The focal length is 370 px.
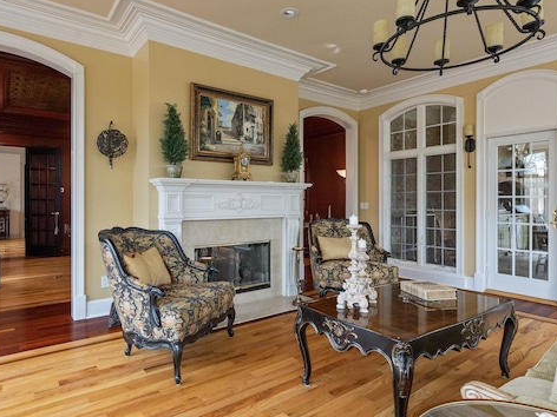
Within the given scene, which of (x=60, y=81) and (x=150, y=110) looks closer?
(x=150, y=110)

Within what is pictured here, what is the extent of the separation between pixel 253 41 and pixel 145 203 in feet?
7.13

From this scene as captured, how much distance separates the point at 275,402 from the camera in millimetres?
2219

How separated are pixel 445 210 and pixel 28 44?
5.52 meters

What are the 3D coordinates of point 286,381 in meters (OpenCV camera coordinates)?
(0.04, 1.15, 2.48)

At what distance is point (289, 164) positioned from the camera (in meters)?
4.63

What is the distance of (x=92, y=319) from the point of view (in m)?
3.62

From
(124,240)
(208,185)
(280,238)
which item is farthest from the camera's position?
(280,238)

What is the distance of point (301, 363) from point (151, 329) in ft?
3.66

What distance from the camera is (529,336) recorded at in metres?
3.41

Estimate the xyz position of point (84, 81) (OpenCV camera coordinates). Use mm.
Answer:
(-1975, -1288, 3609)

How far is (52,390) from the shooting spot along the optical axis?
7.39ft

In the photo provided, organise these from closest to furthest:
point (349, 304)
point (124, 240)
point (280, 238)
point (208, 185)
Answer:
point (349, 304)
point (124, 240)
point (208, 185)
point (280, 238)

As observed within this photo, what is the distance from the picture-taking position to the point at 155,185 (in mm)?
3569

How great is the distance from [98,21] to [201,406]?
3.63 m

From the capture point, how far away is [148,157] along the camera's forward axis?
11.8 ft

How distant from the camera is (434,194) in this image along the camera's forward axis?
5742 mm

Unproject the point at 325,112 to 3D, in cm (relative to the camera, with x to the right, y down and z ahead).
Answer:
(74, -156, 605)

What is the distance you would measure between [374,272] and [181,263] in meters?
2.01

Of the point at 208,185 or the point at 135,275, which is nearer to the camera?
the point at 135,275

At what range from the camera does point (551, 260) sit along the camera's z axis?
461 centimetres

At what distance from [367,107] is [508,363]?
4.64 meters

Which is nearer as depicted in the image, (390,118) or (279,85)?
(279,85)
